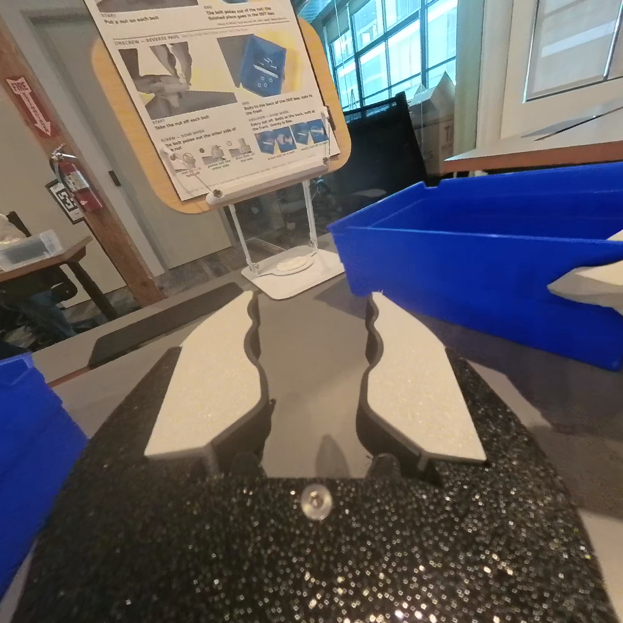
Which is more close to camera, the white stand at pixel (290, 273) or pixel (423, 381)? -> pixel (423, 381)
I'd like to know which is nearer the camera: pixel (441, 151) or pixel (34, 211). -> pixel (34, 211)
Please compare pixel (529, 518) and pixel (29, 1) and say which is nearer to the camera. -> pixel (529, 518)
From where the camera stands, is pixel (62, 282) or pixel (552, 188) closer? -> pixel (552, 188)
